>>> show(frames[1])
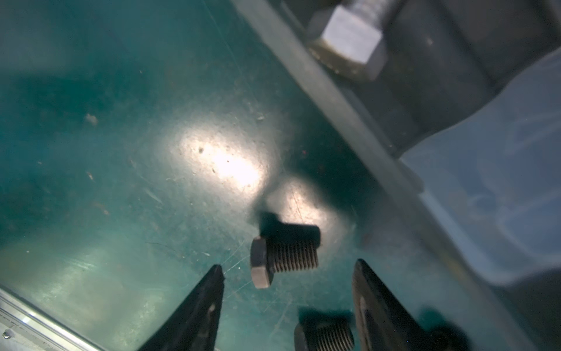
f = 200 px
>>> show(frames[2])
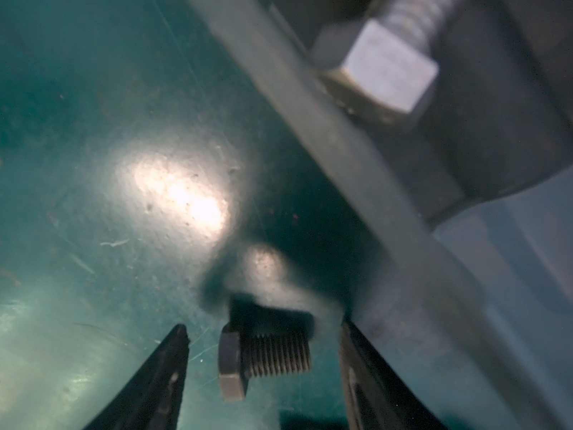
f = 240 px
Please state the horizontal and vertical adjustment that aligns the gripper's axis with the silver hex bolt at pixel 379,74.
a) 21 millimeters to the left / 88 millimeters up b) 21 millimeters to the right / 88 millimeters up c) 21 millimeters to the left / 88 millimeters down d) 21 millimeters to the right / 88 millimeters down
b)

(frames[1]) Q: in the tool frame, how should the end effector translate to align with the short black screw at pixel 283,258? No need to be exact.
1 millimeter to the right / 4 millimeters up.

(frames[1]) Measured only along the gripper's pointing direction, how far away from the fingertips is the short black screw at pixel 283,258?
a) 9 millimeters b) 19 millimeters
a)

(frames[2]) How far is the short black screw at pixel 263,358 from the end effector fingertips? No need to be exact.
6 millimeters.

